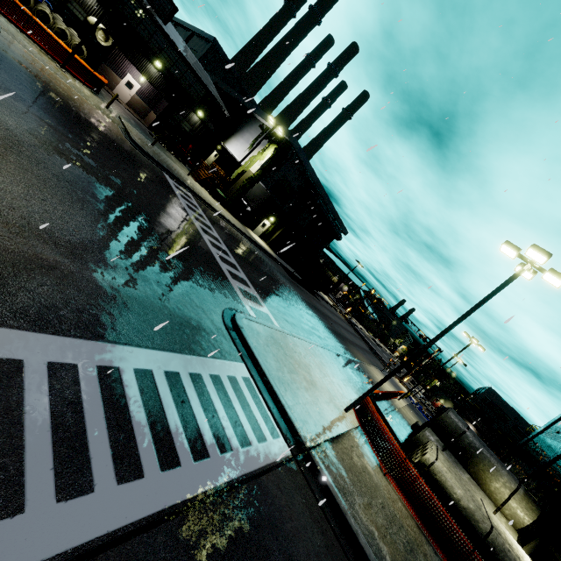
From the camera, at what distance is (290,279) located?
3462 centimetres

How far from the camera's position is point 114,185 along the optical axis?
11.1 meters

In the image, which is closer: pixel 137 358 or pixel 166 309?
pixel 137 358

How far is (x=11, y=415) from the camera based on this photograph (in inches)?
130

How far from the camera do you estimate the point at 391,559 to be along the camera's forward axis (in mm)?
7781

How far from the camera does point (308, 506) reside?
633 centimetres

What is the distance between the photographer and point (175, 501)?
4082mm

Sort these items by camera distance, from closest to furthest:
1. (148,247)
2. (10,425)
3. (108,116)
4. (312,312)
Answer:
(10,425) < (148,247) < (108,116) < (312,312)

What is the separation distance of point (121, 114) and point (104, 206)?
20.1 m

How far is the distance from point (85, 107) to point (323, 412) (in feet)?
68.3

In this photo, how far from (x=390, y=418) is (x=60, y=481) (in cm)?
2138

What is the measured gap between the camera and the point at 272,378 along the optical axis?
8.98m

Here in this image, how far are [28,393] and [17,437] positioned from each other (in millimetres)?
587

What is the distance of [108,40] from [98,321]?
26.6 metres

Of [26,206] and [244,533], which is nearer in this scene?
[244,533]

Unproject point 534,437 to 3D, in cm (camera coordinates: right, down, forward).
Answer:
(2372, 1471, 2622)

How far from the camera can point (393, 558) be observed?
310 inches

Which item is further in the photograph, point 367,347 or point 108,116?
point 367,347

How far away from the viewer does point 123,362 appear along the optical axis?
203 inches

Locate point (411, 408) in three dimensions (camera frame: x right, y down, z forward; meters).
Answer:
(16.70, 16.26, 35.75)

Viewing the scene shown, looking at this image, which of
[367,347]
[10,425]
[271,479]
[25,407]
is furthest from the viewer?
[367,347]

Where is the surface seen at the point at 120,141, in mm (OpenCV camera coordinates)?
(-9767, -8482, 17125)

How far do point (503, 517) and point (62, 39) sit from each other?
3988 centimetres
